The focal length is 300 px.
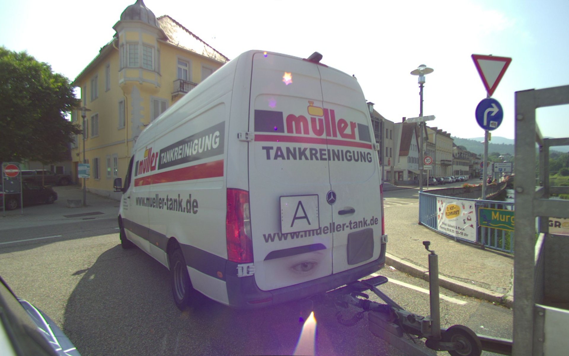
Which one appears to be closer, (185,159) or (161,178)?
(185,159)

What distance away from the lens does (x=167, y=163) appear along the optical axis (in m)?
3.78

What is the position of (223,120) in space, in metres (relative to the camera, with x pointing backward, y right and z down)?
(-2.25, -0.43, -0.42)

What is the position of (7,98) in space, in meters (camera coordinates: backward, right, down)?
(-17.37, -15.99, -4.47)

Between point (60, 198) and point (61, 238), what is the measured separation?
16.7 meters

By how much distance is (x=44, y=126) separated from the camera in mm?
19464

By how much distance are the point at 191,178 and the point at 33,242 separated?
23.7ft

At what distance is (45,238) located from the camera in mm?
8217

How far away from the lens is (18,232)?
31.8 feet

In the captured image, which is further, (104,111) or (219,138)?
(104,111)

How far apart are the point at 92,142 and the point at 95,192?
4191 millimetres

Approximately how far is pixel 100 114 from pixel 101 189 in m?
5.87

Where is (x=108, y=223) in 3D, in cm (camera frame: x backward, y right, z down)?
(-1116, -650, 170)

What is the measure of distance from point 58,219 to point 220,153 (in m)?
15.1

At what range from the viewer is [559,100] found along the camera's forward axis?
101cm

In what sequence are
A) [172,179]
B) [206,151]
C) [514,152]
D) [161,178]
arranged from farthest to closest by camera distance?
[161,178]
[172,179]
[206,151]
[514,152]

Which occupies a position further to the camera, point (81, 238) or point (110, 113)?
point (110, 113)

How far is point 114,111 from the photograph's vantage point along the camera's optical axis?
68.9 feet

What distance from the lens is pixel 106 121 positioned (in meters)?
22.5

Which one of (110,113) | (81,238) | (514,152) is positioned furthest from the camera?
(110,113)

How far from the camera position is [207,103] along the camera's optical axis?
291 centimetres

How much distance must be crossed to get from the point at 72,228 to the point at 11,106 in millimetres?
12797

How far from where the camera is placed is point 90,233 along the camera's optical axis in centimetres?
870
